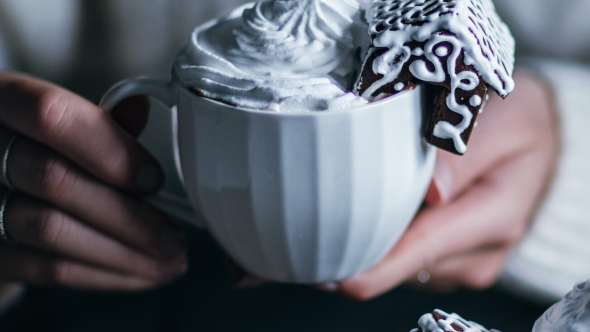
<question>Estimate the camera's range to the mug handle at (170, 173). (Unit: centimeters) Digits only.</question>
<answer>60.9</answer>
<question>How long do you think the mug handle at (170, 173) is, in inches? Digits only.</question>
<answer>2.5</answer>
